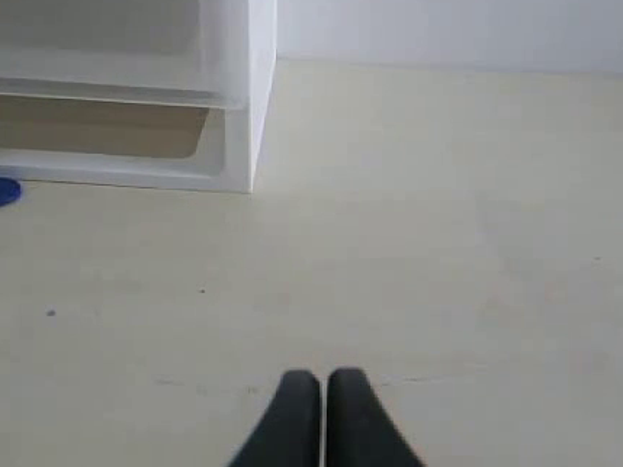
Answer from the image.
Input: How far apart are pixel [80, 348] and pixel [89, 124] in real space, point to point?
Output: 0.228 m
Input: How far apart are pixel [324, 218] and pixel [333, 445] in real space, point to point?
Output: 0.365 m
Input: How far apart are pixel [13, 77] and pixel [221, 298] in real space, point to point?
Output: 0.187 m
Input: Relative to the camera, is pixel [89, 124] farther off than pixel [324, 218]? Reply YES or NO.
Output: YES
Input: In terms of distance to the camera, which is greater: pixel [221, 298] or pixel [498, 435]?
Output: pixel [221, 298]
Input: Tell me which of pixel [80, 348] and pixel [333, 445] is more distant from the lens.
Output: pixel [80, 348]
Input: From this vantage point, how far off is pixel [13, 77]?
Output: 0.436 m
